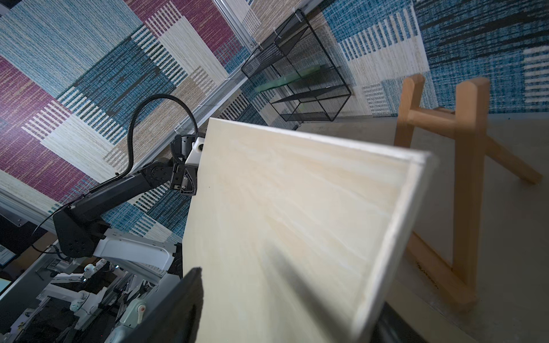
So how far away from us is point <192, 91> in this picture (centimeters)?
approximately 84.2 centimeters
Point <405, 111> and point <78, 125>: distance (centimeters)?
approximately 99.3 centimeters
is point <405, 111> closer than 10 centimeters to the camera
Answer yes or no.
no
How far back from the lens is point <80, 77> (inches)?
approximately 26.8 inches
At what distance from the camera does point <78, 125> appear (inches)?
approximately 27.7 inches
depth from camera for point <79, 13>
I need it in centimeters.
approximately 65.0 centimeters
